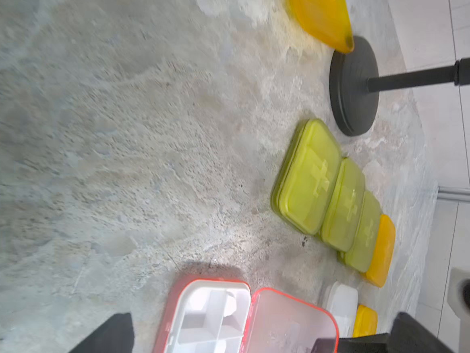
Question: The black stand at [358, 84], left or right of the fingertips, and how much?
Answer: 4.5 in to the right

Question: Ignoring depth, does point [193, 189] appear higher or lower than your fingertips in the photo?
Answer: higher

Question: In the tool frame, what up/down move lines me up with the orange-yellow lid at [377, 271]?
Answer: 8.3 in down

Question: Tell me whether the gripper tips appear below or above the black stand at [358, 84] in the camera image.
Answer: below

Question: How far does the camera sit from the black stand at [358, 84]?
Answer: 12.4 in

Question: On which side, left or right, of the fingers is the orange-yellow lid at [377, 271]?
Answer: right

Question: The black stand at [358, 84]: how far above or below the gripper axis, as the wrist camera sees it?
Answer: 1.1 in up

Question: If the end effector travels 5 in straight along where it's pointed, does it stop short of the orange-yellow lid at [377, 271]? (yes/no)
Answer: yes

